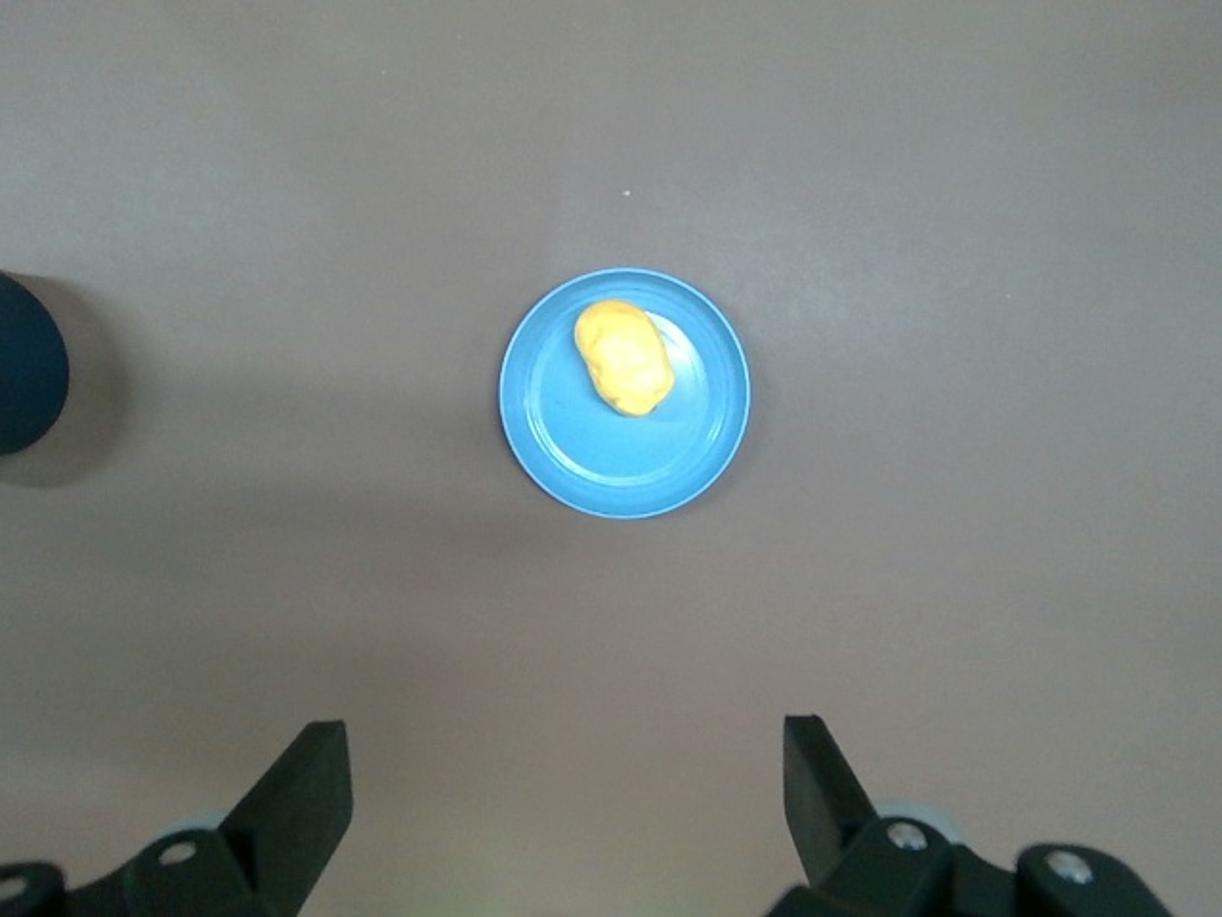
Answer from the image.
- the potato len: 3.6 in.
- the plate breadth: 7.9 in.
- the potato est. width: 2.4 in.
